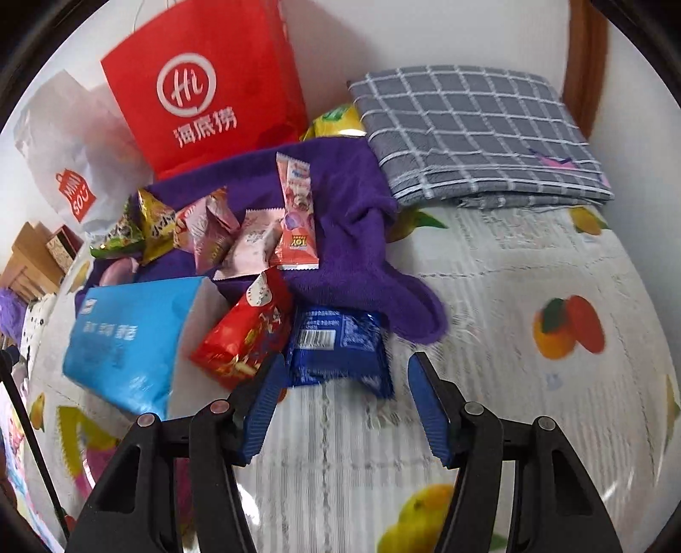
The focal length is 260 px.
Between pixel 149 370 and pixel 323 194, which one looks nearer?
pixel 149 370

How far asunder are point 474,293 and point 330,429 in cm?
13.0

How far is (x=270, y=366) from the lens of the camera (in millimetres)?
100

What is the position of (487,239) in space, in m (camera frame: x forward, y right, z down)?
(0.196, 0.120, -0.042)

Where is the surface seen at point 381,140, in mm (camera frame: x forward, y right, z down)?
(224, 34, -145)

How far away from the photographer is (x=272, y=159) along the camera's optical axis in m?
0.274

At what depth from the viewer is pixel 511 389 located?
0.127 m

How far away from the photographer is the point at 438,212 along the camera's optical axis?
8.51 inches

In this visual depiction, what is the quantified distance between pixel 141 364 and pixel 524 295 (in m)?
0.248

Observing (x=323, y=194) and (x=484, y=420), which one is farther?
(x=323, y=194)

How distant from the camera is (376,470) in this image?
0.116 metres

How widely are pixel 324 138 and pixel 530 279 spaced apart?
10.03 inches

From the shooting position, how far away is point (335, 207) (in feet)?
0.718

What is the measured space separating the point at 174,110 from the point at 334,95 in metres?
0.223

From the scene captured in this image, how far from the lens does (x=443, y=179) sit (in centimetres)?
19.9

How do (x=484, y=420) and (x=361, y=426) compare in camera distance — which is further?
(x=361, y=426)

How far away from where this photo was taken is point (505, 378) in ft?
0.432

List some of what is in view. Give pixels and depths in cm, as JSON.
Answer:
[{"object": "toy story bar", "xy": [296, 212], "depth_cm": 20.1}, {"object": "purple towel", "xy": [341, 220], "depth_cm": 20.8}, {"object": "tissue box", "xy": [128, 340], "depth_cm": 11.0}]
